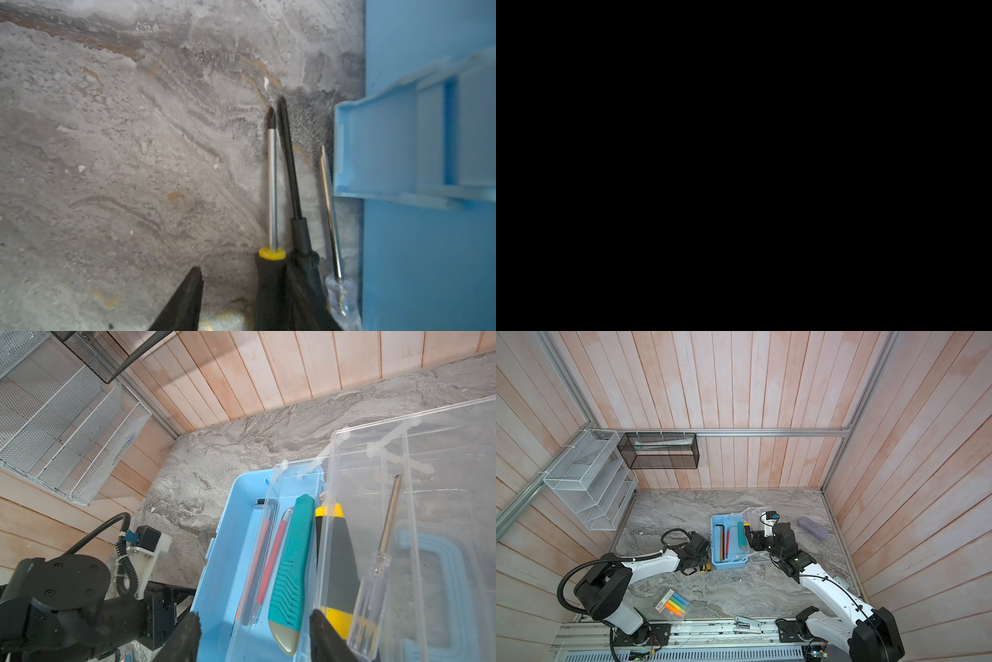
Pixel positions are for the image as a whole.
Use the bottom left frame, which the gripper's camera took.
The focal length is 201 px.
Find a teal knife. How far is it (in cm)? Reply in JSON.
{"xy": [291, 564], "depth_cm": 21.3}
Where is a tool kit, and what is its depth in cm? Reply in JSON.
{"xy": [235, 523], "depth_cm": 35.0}
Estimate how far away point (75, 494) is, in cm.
51.6
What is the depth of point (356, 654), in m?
0.126
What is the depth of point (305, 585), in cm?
20.3
